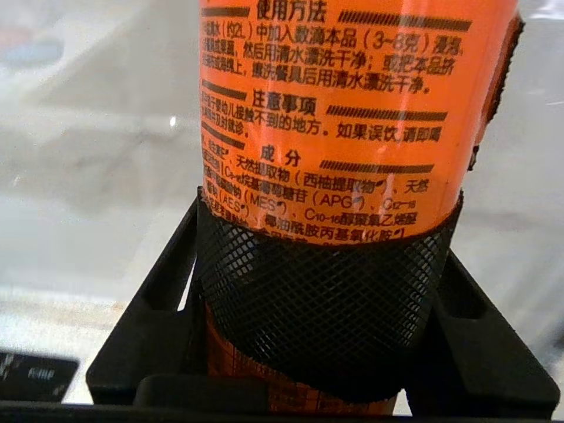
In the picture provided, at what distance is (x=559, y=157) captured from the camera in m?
0.310

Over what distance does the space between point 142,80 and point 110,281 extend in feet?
0.968

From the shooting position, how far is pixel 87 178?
37.8 centimetres

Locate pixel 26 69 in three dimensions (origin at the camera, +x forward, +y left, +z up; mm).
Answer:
(304, 212, 118)

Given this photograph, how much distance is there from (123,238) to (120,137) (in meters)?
0.127

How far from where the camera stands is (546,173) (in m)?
0.324

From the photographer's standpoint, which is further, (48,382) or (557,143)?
(48,382)

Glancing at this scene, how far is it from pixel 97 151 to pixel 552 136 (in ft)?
1.263

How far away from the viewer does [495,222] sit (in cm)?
36.8

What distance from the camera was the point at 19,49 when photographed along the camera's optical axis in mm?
294

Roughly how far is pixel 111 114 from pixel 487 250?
0.383 metres

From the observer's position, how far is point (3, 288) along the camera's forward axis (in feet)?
1.684

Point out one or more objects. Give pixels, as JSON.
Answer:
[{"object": "orange bottle", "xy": [340, 117]}]

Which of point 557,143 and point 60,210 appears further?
point 60,210

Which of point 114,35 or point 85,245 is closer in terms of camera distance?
point 114,35

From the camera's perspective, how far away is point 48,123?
13.30 inches

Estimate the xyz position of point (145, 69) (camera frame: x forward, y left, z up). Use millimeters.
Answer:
(294, 107, 112)

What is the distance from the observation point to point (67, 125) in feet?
1.107
